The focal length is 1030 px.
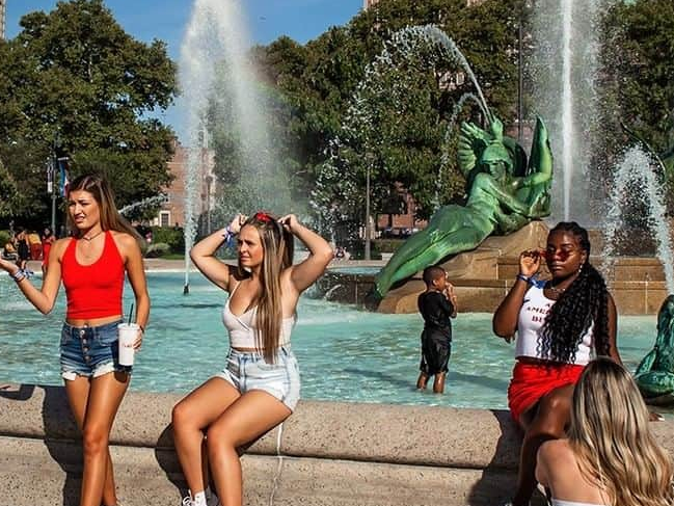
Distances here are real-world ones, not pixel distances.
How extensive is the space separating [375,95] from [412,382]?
36.6 metres

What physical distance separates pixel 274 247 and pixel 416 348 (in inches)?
303

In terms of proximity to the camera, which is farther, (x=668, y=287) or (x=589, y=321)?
(x=668, y=287)

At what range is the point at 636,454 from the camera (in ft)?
10.4

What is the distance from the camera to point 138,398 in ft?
16.7

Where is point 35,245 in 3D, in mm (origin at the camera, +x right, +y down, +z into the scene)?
(-11388, -290, 39670)

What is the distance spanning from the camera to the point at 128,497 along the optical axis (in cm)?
500

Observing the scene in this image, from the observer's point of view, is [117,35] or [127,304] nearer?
[127,304]

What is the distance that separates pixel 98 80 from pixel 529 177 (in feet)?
126

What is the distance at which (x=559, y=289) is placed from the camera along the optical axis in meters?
4.66

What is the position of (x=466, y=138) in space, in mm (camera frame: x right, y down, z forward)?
(2145, -1888, 16906)

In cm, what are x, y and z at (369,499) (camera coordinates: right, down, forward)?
(14, 109, 463)

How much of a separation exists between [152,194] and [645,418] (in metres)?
48.9

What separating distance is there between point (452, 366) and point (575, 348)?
6.53 meters

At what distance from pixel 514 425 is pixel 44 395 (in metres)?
2.36

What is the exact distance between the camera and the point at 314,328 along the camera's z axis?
571 inches

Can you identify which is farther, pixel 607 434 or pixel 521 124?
pixel 521 124

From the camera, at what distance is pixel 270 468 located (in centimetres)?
479

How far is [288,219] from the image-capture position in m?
5.00

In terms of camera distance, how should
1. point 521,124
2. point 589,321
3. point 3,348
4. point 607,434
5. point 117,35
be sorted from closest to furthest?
point 607,434 → point 589,321 → point 3,348 → point 521,124 → point 117,35

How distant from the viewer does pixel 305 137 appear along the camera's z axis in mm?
44495

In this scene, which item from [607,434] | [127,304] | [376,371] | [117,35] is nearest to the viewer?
[607,434]

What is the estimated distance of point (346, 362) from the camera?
11324 mm
